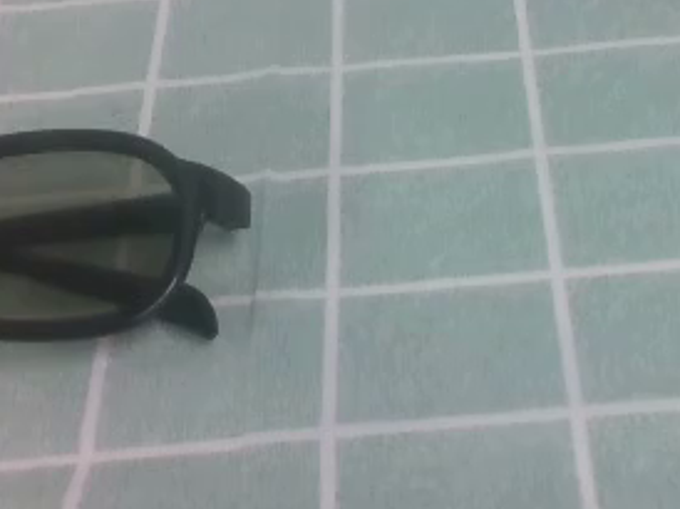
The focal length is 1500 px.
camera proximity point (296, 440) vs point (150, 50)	point (296, 440)
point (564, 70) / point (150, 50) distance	11.3 cm
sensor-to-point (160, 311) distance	33.1 cm
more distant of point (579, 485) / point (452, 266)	point (452, 266)
